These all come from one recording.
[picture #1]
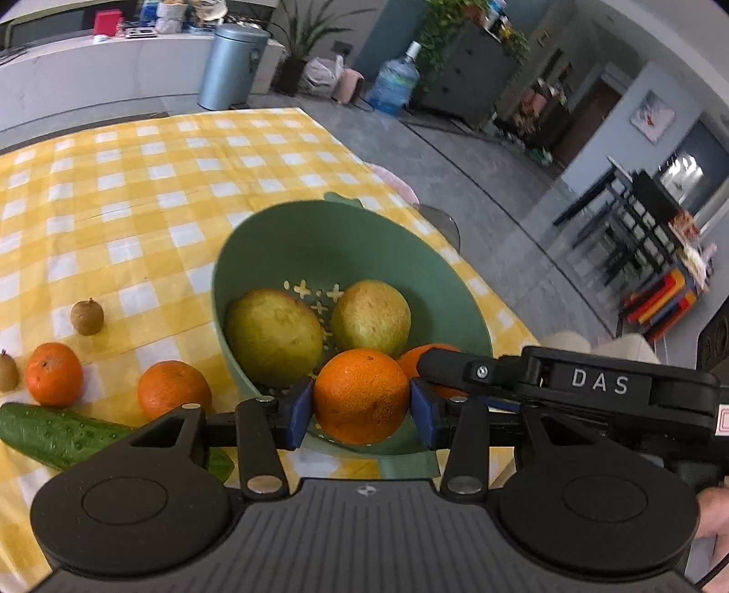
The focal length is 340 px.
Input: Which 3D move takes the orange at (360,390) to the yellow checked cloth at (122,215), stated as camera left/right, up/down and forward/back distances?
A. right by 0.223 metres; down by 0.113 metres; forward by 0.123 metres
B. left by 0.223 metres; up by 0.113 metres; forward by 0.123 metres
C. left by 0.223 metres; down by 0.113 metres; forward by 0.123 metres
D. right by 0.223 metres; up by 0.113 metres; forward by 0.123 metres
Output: B
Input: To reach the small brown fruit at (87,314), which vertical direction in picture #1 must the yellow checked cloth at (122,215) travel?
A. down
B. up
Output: A
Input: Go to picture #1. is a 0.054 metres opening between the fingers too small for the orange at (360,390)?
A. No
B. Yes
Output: A
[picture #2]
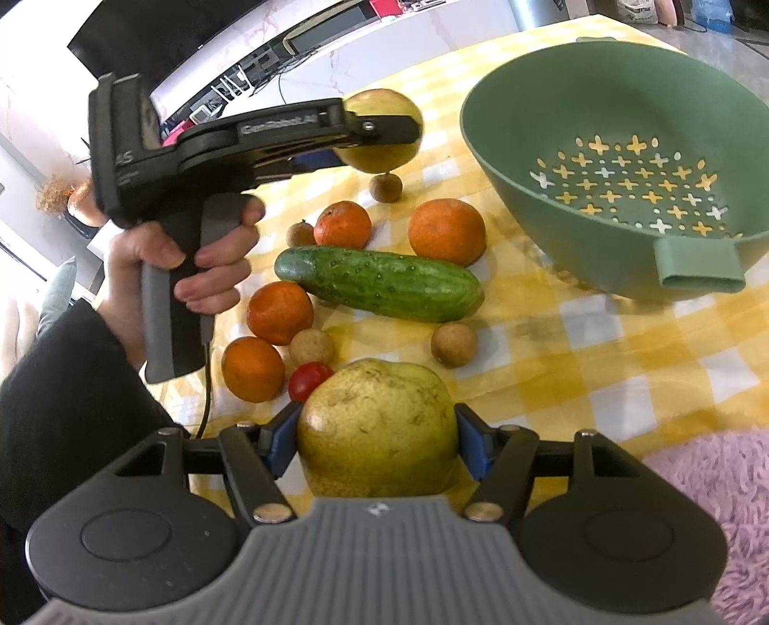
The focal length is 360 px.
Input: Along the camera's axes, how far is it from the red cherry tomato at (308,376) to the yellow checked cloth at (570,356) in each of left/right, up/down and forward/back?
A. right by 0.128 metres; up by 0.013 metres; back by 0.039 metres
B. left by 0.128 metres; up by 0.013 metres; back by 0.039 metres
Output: A
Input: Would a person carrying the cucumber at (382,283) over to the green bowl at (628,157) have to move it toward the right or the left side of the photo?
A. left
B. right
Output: B
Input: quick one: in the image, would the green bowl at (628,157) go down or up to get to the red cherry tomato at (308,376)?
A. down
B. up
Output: A
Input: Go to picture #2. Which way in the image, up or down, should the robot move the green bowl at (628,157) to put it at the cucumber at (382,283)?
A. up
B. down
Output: B
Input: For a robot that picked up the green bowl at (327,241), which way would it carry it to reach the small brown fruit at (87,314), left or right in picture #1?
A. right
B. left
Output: B
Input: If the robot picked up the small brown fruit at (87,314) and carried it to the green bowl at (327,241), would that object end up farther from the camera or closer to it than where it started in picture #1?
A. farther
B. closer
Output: A
